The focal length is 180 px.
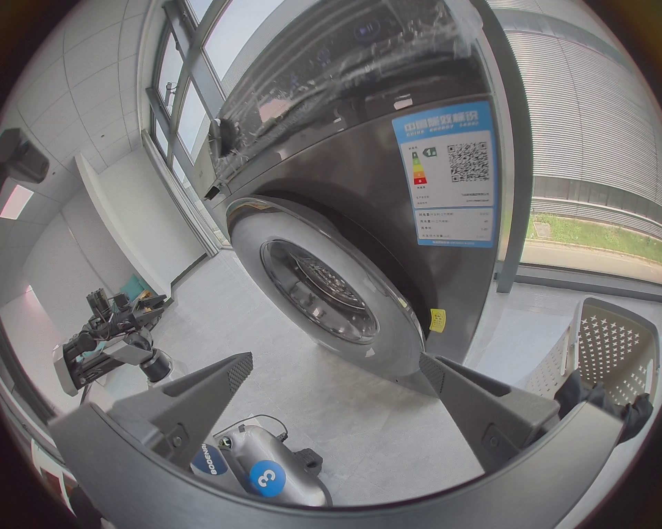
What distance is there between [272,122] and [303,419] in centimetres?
83.7

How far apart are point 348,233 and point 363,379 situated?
647 mm

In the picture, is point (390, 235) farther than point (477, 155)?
Yes

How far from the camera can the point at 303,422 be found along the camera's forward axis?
534 mm

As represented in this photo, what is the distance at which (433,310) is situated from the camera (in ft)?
0.665

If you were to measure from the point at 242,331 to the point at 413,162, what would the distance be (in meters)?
1.303

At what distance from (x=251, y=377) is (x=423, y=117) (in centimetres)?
105.8

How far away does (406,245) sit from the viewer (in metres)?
0.166

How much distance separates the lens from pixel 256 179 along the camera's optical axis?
0.730 ft

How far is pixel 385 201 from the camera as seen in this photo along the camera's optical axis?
149 millimetres

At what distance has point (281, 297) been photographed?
0.498 metres

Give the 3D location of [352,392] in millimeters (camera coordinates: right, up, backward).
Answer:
(77, -479, -577)

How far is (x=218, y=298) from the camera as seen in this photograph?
1654 mm

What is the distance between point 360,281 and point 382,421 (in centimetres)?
58.2

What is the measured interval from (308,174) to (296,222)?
5.2cm

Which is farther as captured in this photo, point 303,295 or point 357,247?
point 303,295

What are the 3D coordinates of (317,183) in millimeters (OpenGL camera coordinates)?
(-14, 84, -175)

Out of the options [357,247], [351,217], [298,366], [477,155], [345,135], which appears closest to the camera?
[477,155]

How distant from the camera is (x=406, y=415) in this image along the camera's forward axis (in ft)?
1.465

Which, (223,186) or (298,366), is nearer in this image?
(223,186)

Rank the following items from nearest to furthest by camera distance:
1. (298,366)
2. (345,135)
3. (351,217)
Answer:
(345,135) < (351,217) < (298,366)

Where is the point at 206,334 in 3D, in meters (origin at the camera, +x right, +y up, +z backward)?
(-1.020, -0.577, -1.226)

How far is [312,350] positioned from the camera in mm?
797
